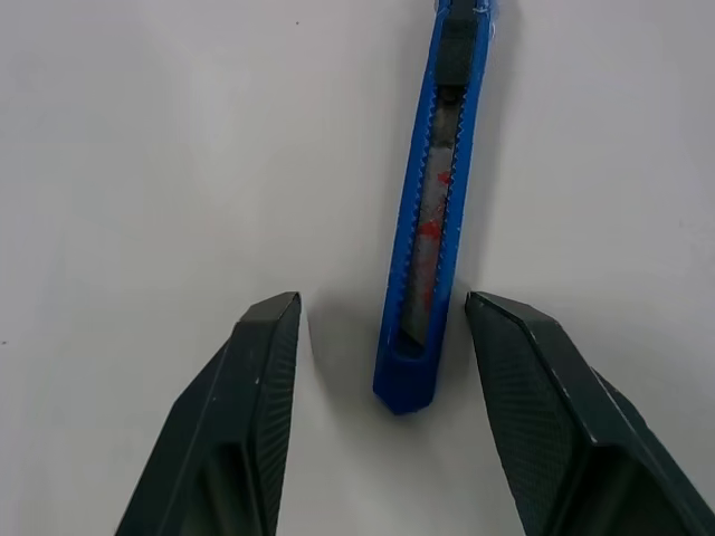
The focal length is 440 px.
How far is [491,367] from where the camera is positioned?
3.66 inches

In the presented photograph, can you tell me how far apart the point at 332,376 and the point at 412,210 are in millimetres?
44

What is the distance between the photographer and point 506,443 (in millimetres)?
83

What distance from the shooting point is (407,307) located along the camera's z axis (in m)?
0.102

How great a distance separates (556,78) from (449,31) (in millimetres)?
29

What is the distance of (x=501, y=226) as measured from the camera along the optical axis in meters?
0.105

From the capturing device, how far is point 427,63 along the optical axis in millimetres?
106

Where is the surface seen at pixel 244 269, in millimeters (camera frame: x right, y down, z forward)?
(-29, 0, 114)

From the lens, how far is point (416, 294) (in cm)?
10.2

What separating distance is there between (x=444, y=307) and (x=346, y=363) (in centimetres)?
2.7

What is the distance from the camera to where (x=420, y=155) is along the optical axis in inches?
4.09

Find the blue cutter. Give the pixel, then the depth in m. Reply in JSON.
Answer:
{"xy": [429, 212], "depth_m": 0.104}

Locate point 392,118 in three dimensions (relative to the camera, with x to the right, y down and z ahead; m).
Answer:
(0.009, -0.039, 0.114)

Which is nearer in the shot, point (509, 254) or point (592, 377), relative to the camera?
point (592, 377)

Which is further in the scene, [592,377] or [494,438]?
[494,438]

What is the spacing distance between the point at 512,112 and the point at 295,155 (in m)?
0.056

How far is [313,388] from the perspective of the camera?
107mm
